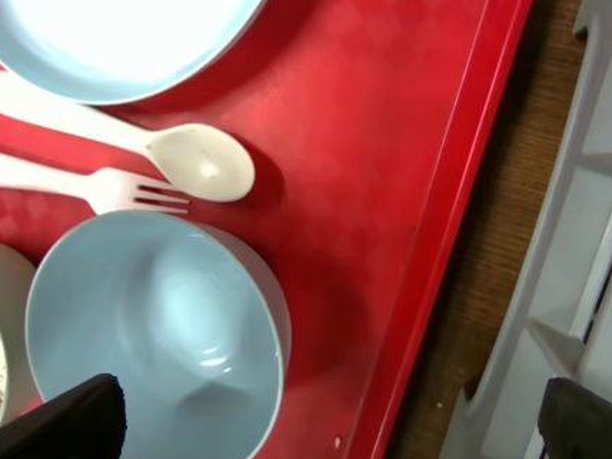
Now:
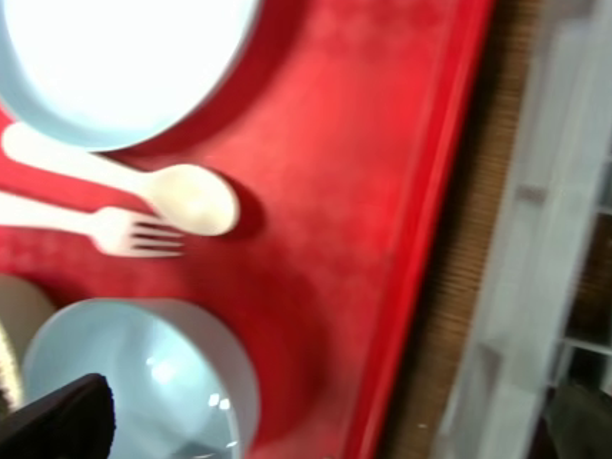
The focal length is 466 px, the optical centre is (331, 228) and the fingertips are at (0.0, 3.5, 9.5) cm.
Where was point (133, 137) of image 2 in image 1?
[136, 92]
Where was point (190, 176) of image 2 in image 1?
[201, 137]
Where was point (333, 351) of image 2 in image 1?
[353, 325]
